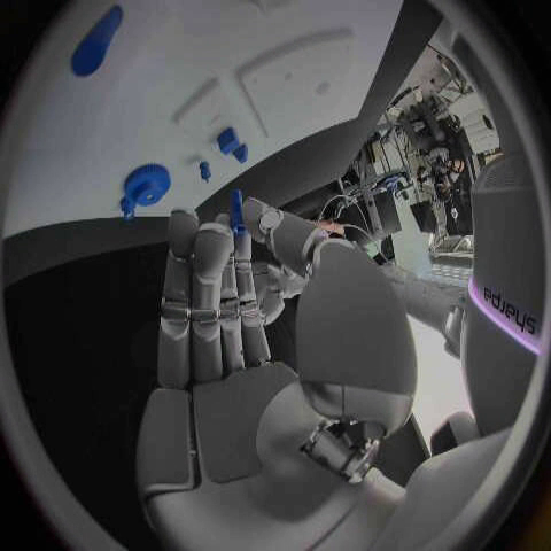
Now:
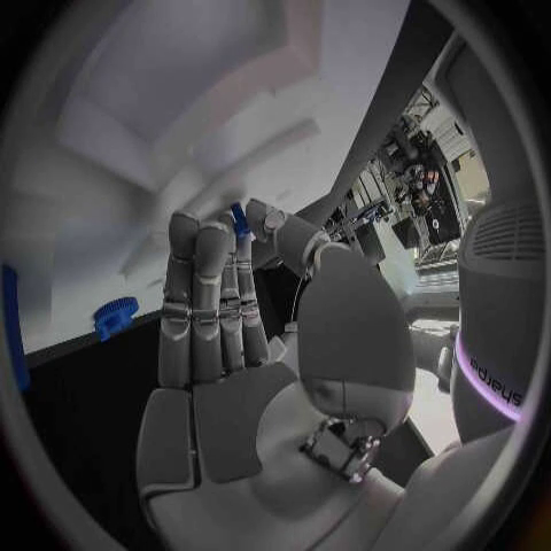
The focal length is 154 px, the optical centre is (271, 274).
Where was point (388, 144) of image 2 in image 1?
[415, 120]
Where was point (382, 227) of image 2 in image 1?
[401, 203]
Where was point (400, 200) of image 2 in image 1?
[421, 179]
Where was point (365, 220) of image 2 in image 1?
[383, 190]
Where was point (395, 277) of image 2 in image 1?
[407, 258]
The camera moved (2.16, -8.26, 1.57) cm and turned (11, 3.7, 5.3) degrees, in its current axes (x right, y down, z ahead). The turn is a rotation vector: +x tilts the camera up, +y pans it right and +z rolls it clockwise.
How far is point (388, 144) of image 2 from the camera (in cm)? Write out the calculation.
Match in image 1: (415, 120)
Lens distortion: too large to triangulate
Depth by eye ≈ 135.1 cm
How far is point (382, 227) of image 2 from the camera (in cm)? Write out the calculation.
Match in image 1: (401, 203)
Lens distortion: too large to triangulate
Depth by eye ≈ 252.9 cm
